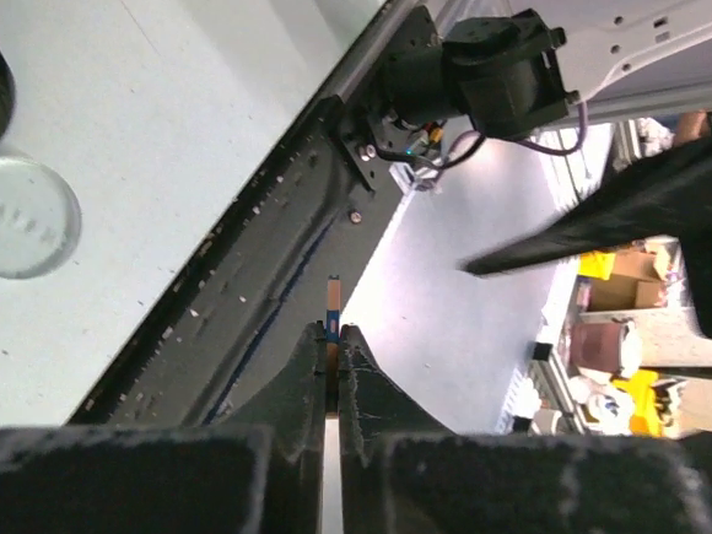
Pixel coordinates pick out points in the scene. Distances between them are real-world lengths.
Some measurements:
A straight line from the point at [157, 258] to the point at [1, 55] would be 5.0in long.
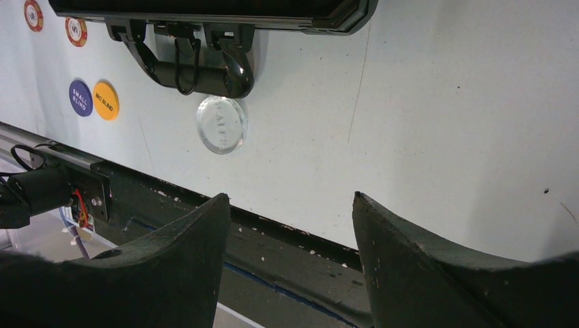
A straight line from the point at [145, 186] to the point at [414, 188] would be 12.6in long.
